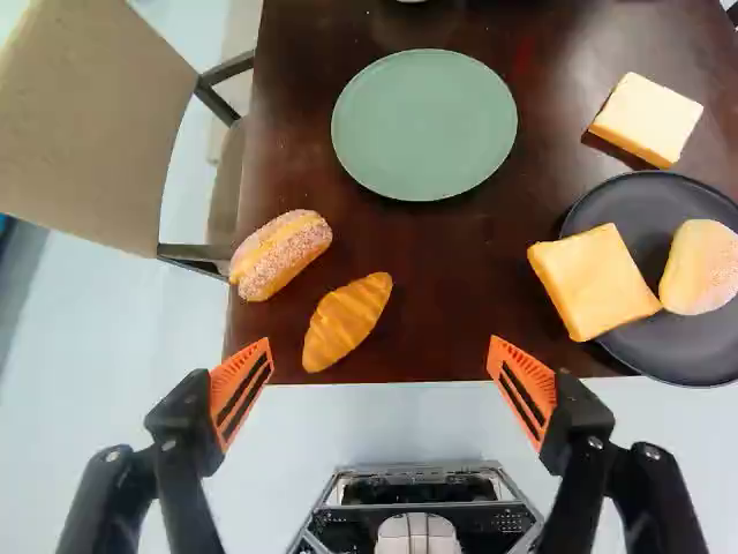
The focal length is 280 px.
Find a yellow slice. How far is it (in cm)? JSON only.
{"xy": [593, 283], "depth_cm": 29.1}
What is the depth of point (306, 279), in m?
0.36
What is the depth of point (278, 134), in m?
0.41
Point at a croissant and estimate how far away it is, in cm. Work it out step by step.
Location: (347, 323)
Opposite edges: (302, 360), (387, 274)
Apparent size = √((387 - 302)² + (360 - 274)²) = 121 px
Physical size ≈ 13.6 cm
Distance from the camera = focal length × physical size / apparent size = 280 × 13.6 / 121 = 31.5 cm
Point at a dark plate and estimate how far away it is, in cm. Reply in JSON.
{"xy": [691, 361], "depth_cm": 28.7}
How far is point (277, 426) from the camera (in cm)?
101.8
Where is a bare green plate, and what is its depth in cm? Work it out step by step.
Location: (423, 125)
Opposite edges: (331, 125), (517, 125)
Apparent size = 517 - 331 = 186 px
Physical size ≈ 25.4 cm
Distance from the camera = focal length × physical size / apparent size = 280 × 25.4 / 186 = 38.2 cm
